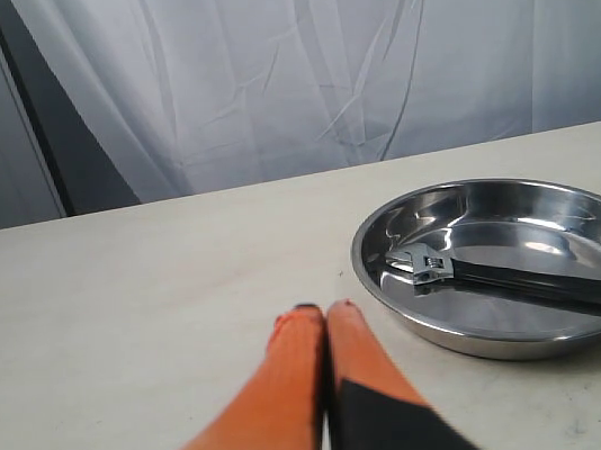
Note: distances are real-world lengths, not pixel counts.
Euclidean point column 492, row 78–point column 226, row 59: 37.3 cm
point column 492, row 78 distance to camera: 77.1 cm
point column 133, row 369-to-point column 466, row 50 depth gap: 30.5 cm
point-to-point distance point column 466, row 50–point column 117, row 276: 53.7 cm
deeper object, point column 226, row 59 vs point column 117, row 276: Point column 226, row 59
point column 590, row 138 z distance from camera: 70.3 cm
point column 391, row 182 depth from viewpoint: 67.7 cm
